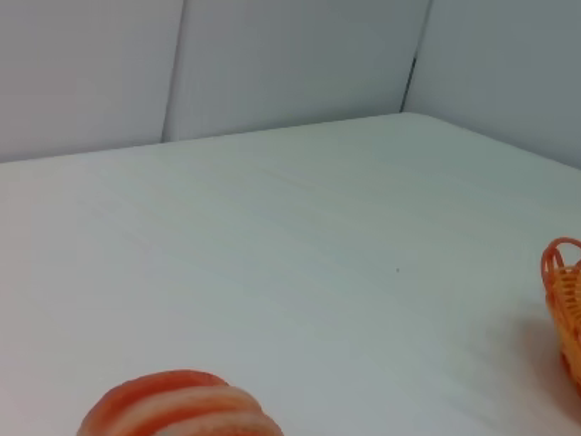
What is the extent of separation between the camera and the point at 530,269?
0.558m

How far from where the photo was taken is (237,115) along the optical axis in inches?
27.73

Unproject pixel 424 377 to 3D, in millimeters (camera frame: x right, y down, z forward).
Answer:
(61, 73, 395)

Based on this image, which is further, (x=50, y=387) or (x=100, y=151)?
(x=100, y=151)

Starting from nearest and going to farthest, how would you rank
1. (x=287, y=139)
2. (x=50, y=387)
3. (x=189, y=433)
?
(x=189, y=433) → (x=50, y=387) → (x=287, y=139)

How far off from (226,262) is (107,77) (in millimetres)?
176

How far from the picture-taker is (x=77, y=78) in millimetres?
553

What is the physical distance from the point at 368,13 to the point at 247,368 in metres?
0.523

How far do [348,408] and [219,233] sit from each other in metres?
0.175

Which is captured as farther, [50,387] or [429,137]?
[429,137]

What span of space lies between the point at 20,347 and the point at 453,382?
0.189 meters

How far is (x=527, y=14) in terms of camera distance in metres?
0.868

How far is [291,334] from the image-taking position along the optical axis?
40.7cm

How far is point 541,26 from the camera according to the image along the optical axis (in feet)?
2.826

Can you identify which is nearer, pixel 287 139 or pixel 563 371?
pixel 563 371

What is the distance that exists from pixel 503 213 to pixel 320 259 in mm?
220

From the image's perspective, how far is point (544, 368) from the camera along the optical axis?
0.429 m

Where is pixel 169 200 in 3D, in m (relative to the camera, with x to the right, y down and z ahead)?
(-0.074, -0.010, 0.536)

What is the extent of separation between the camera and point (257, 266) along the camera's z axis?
47.2cm

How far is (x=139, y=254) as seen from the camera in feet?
1.490

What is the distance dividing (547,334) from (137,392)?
27.4 cm

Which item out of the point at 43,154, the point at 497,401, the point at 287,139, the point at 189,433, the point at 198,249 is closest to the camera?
the point at 189,433

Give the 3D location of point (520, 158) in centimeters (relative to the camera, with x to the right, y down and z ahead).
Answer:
(22.9, -6.0, 85.1)
